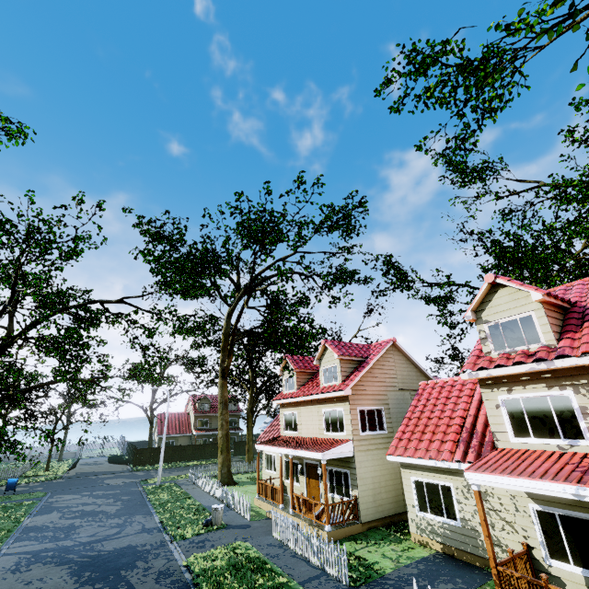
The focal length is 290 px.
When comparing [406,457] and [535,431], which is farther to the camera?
[406,457]

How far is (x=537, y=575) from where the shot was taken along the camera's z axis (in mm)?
8250

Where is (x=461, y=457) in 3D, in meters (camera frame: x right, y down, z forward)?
(6.18, 6.05, 10.90)

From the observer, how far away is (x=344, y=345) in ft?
60.6

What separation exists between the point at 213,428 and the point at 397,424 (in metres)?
41.6

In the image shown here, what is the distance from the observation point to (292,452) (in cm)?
1623

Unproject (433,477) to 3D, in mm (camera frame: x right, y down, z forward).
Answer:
(5732, 7560, 12188)

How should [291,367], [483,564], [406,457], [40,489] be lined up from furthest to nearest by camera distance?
[40,489] > [291,367] > [406,457] > [483,564]

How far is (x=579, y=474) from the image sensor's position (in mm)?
6805

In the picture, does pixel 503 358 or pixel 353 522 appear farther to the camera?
pixel 353 522

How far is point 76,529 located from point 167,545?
6.67 meters

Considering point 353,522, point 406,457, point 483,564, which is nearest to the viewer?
point 483,564

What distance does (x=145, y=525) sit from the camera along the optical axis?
54.5ft

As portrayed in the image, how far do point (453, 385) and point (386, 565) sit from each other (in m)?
8.09

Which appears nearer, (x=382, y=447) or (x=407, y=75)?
(x=407, y=75)

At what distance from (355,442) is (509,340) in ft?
29.8

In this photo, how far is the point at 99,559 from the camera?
1257 centimetres

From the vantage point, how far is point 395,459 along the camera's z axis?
43.7 ft

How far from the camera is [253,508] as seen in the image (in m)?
18.3

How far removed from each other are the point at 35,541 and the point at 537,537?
21644 mm

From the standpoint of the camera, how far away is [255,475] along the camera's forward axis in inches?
1140

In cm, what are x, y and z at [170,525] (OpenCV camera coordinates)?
(-673, 1259, 1602)

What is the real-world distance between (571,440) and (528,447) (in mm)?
1120
